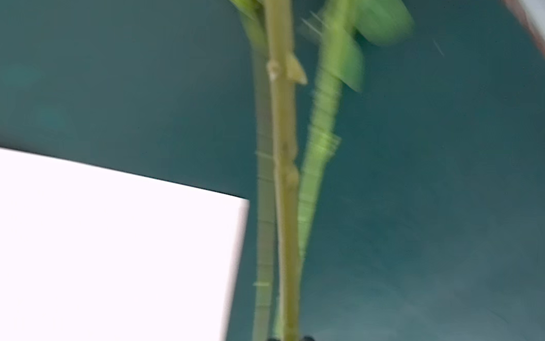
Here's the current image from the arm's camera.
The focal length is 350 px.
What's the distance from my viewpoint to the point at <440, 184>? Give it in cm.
20.7 centimeters.
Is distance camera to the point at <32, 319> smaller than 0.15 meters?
No.
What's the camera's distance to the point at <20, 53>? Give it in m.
0.277 meters.
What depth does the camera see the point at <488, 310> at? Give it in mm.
201 millimeters.
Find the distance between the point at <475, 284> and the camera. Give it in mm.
203 millimeters.
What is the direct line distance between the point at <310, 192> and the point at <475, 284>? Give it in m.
0.109 meters.
